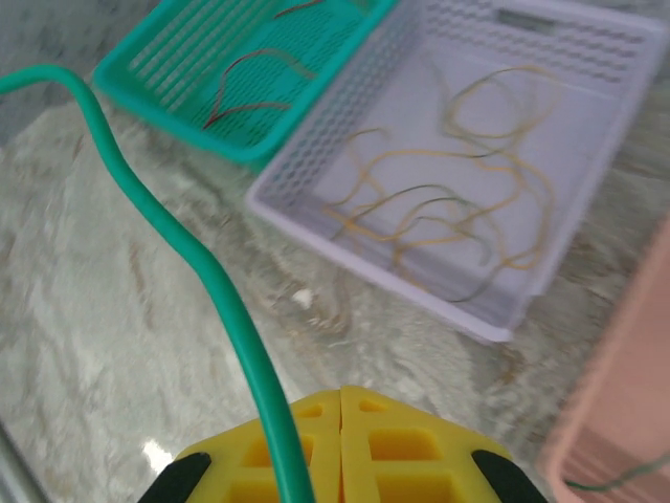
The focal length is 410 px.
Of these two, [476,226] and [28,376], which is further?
[28,376]

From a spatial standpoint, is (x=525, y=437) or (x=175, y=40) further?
(x=175, y=40)

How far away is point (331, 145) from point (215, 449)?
409mm

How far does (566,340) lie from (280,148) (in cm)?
30.6

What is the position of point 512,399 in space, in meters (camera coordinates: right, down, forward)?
(0.147, 0.123, 0.338)

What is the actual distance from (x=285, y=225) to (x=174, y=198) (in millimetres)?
213

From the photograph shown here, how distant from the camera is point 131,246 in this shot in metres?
0.476

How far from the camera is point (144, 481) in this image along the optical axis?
0.365 metres

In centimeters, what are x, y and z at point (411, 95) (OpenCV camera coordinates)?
(9.0, -18.6, 48.5)

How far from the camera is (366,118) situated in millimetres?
482

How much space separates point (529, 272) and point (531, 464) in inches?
6.28

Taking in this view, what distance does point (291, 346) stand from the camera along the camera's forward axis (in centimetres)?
39.2

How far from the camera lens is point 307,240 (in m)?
0.342

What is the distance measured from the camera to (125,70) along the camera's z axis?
18.50 inches

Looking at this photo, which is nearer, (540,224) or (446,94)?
(540,224)

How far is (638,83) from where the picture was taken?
347 millimetres

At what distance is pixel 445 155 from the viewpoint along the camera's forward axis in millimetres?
443

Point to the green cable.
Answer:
(200, 267)
